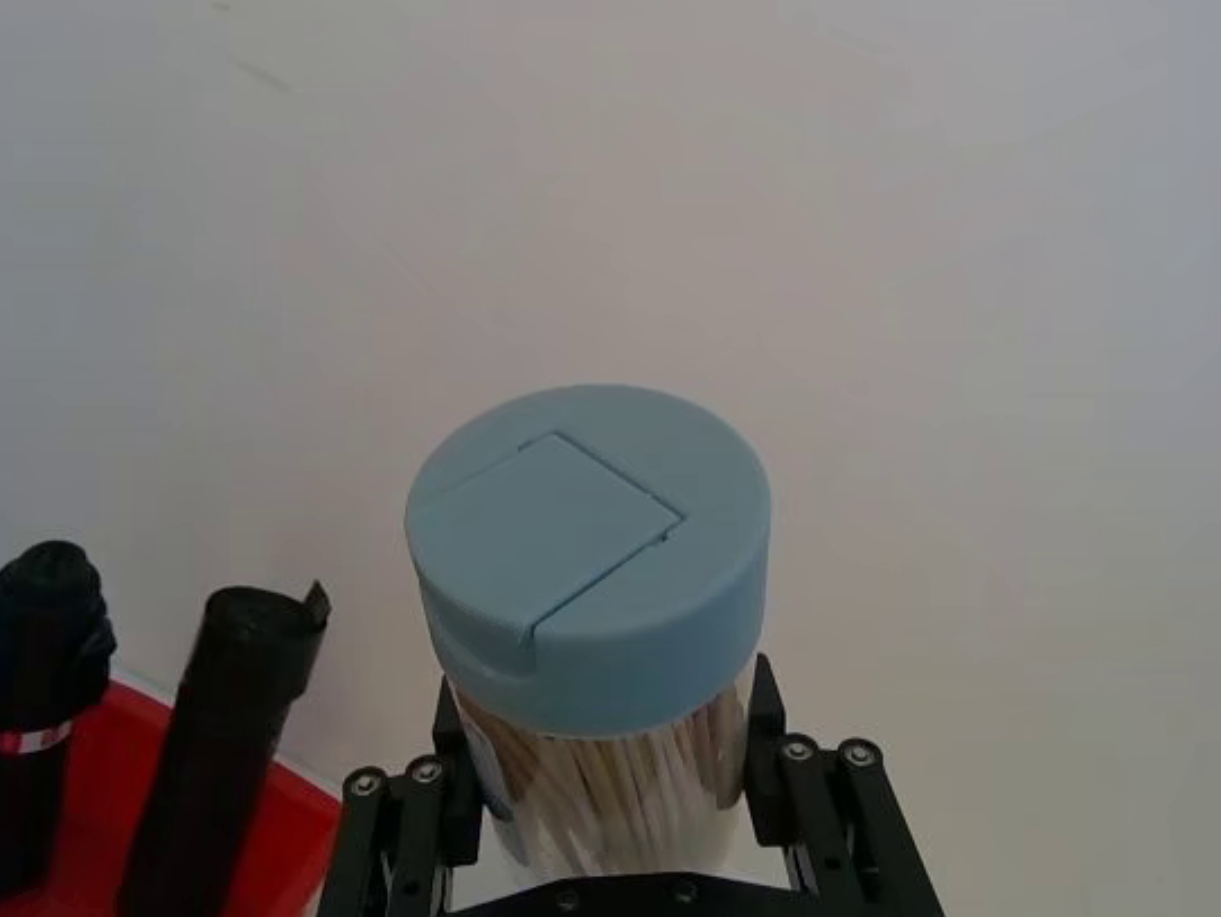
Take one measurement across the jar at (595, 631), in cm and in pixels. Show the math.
Real size ≈ 4.0 cm
Endpoints: (432, 640), (761, 622)
Apparent size = √((761 - 432)² + (640 - 622)²) = 329 px
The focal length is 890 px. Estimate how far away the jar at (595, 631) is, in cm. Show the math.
Depth = focal length × real size / apparent size = 890 × 4.0 / 329 = 10.8 cm
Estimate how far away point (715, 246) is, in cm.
39.0
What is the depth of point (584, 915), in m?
0.098
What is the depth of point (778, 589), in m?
0.423
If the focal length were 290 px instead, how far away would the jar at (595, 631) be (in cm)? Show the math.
Depth = focal length × real size / apparent size = 290 × 4.0 / 329 = 3.5 cm
